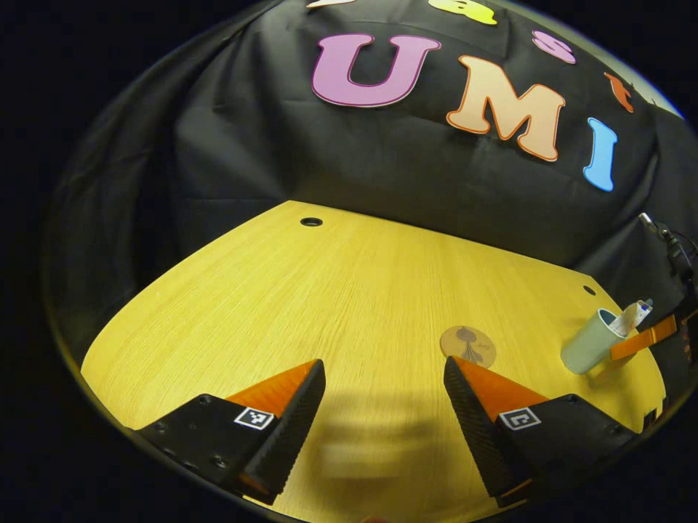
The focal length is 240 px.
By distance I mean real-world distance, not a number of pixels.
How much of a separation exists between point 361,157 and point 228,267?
426mm

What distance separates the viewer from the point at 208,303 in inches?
10.22

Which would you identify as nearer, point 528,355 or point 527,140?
point 528,355

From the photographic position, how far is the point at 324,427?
0.150 m

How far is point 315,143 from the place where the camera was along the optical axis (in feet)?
1.767

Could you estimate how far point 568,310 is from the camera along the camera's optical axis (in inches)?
13.10

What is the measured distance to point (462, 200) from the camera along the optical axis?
0.536 metres

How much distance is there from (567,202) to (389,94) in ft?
2.017

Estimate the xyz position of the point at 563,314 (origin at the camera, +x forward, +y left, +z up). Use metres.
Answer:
(0.322, -0.443, -0.126)

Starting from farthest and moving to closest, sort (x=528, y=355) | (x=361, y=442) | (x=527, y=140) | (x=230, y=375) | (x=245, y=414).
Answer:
(x=527, y=140)
(x=528, y=355)
(x=230, y=375)
(x=361, y=442)
(x=245, y=414)

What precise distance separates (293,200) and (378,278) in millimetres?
417

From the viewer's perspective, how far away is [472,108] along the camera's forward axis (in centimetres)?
40.3

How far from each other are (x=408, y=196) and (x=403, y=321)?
0.403m

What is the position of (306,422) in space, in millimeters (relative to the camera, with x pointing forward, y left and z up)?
(92, 27, -93)

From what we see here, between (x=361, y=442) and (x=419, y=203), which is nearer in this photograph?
(x=361, y=442)

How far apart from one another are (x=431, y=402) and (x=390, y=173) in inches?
21.71

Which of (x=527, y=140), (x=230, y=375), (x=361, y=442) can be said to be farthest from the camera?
(x=527, y=140)

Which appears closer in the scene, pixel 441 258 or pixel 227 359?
pixel 227 359

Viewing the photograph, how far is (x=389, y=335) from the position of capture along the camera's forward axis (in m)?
0.261

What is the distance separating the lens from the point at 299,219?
1.768 ft

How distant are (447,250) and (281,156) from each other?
1.718ft

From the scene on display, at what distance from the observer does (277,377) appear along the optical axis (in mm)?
114

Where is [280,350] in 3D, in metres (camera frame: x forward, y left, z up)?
(0.221, 0.075, -0.103)
